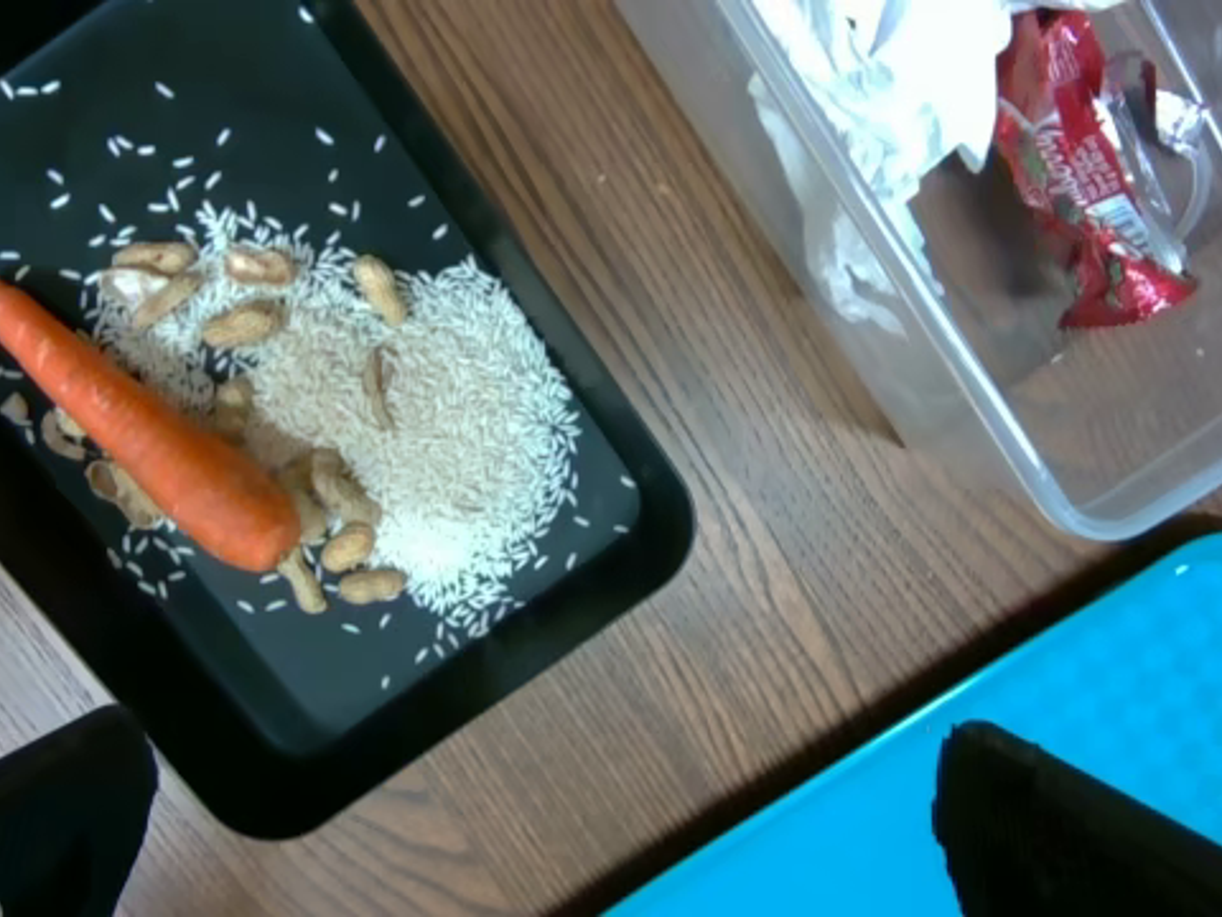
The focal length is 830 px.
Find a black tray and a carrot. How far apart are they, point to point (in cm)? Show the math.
Black tray: pixel (248, 734), depth ≈ 30.4 cm
Carrot: pixel (207, 485), depth ≈ 26.2 cm
Difference in the image plane ≈ 9.3 cm
Depth difference = 30.4 - 26.2 = 4.2 cm
Straight-line distance = √(difference in the image plane² + depth difference²) = √(9.3² + 4.2²) = 10.2 cm
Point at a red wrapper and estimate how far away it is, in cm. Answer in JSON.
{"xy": [1118, 253], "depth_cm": 24.3}
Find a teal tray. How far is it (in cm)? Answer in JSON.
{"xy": [1182, 689], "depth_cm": 32.8}
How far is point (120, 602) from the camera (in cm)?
29.1
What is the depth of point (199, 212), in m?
0.279
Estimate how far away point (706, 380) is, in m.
0.302
